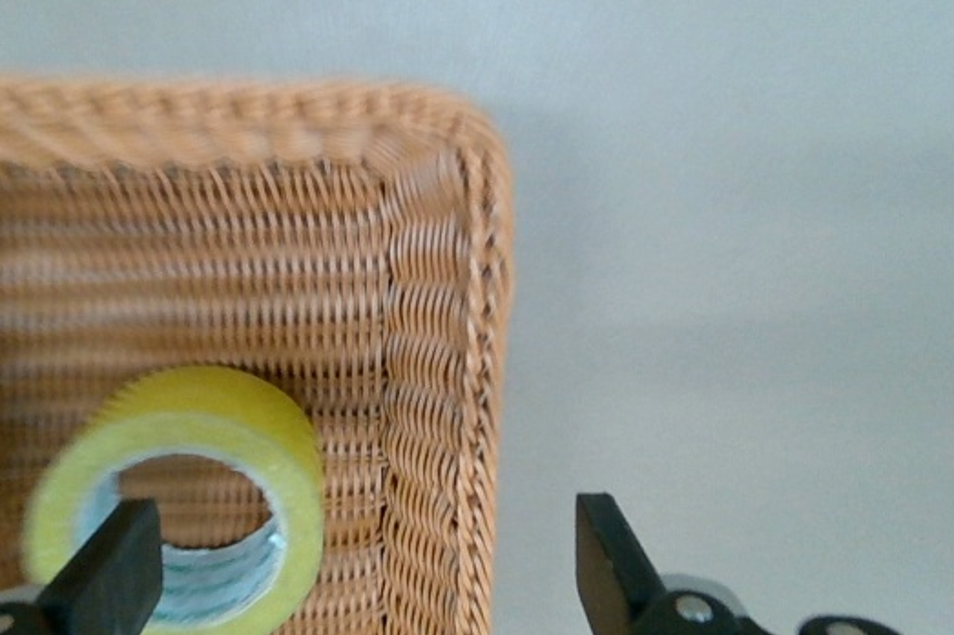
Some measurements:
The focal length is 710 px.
Query: Looking through the wrist camera, do I go up or down to face the basket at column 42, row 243 head-on?
Result: Up
Query: How much farther forward along the tool axis is the basket than the fingertips?
Result: About 0.127 m
Query: What's the fingertip-to-target distance if the target is the tape?
Result: About 0.163 m
Query: For alignment with the basket, what lateral step should the arm take?
Result: Left 0.138 m
